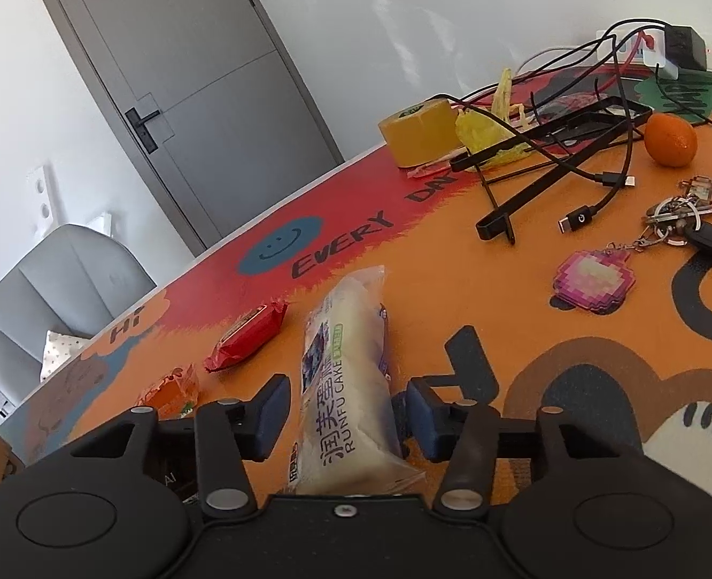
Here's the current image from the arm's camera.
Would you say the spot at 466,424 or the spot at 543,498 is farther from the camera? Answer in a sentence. The spot at 466,424 lies farther out.
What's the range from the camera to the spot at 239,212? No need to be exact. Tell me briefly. Close to 1.8 m.
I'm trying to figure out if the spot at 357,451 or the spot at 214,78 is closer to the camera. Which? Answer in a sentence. The spot at 357,451 sits closer.
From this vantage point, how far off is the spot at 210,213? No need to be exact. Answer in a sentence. It's roughly 1.8 m from the lens.
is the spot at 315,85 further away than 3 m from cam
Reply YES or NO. NO.
